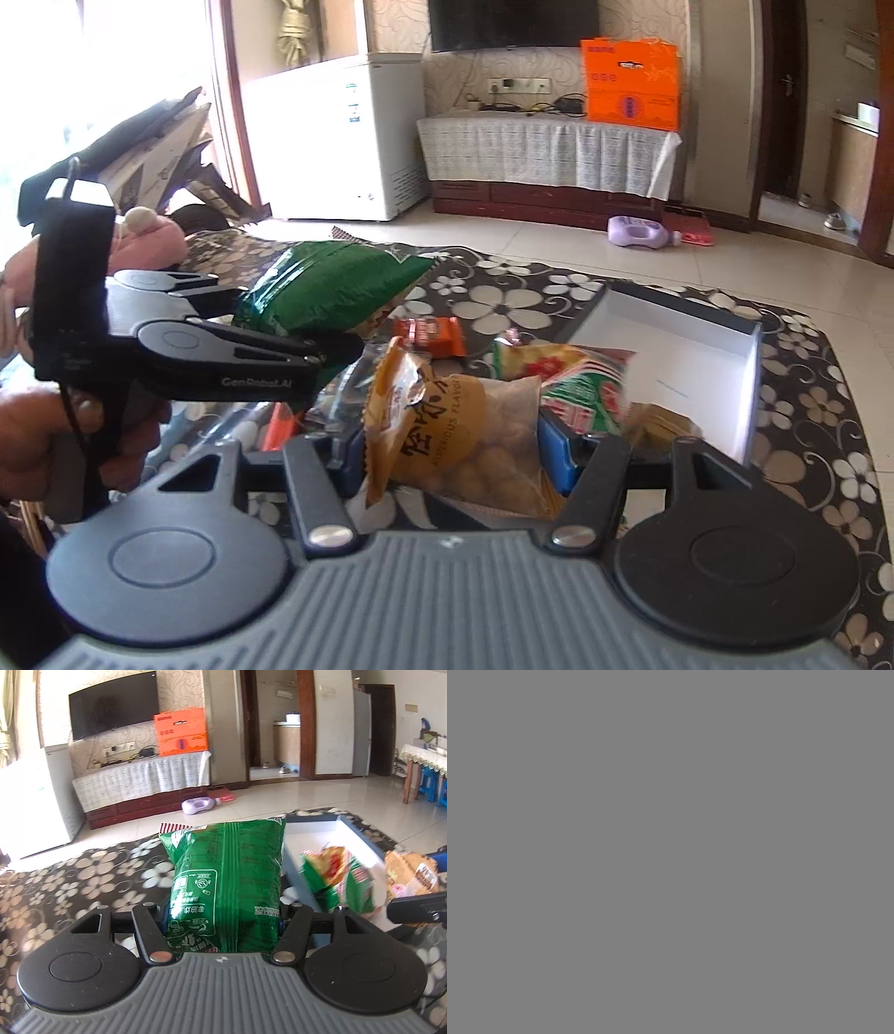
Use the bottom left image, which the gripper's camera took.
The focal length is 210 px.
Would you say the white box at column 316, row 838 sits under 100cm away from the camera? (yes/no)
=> yes
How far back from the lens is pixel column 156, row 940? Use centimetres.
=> 6.8cm
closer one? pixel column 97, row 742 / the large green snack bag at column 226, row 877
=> the large green snack bag at column 226, row 877
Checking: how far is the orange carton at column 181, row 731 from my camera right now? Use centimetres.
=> 148.3cm
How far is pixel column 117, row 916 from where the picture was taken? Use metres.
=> 0.086m
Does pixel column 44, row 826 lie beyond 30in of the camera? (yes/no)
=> yes
